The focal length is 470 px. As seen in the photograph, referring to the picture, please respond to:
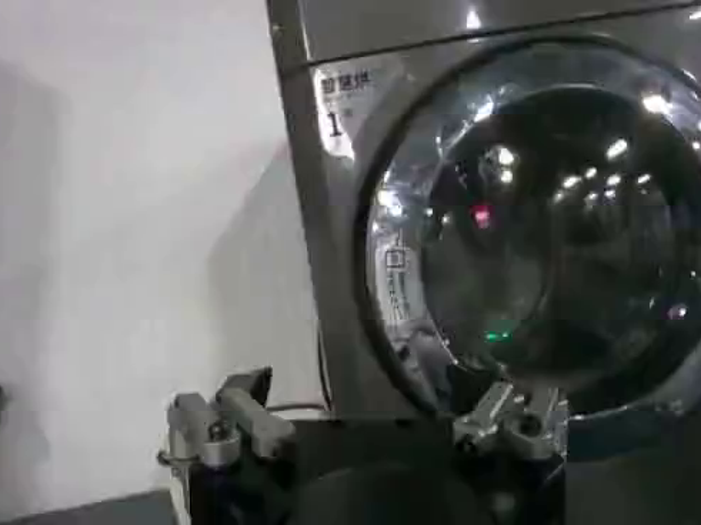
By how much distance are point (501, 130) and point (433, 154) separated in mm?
109

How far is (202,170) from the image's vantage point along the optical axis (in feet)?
4.487

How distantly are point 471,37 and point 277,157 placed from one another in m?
0.812

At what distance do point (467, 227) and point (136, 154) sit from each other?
3.522 feet

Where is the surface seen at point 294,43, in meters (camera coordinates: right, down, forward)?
(-0.079, -0.307, 0.661)

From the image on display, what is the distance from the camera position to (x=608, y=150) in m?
0.678

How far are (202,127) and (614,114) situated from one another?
1.086 m

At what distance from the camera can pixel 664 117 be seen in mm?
643

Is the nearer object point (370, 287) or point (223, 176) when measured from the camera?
point (370, 287)

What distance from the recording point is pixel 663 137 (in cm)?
65.7

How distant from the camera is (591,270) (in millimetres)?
692

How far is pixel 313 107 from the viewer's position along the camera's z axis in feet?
2.164

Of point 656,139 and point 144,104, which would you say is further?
point 144,104

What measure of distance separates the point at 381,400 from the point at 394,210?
0.891 ft

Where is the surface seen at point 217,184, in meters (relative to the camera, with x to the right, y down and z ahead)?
(-0.388, -0.226, 1.369)

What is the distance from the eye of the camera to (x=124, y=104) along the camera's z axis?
1.361m

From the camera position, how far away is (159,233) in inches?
53.67

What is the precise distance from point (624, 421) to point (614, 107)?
436 millimetres

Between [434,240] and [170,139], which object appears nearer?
[434,240]

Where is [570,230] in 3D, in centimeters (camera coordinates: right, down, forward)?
(32.1, -4.7, 69.4)

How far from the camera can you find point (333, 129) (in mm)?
656
